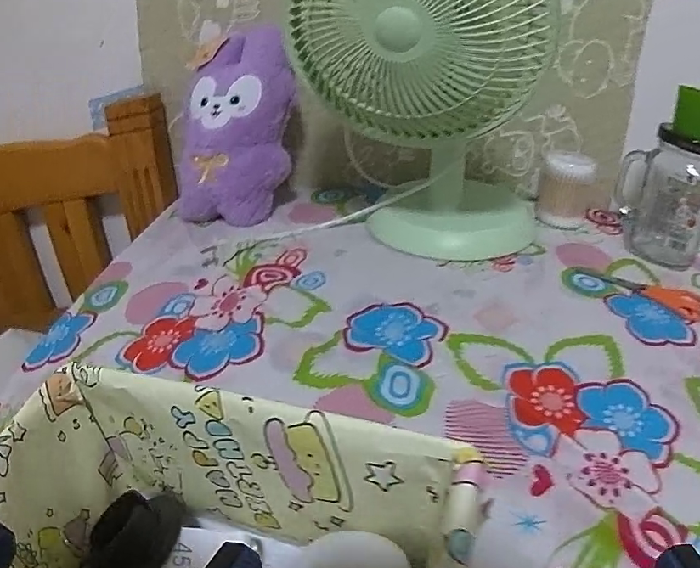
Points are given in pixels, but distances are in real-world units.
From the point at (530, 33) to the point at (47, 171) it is 64.6 cm.
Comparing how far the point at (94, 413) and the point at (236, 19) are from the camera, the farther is the point at (236, 19).
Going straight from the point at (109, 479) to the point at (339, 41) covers 33.1 cm.
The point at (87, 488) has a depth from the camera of 22.3 cm.
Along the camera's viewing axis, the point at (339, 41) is 37.5 cm out.
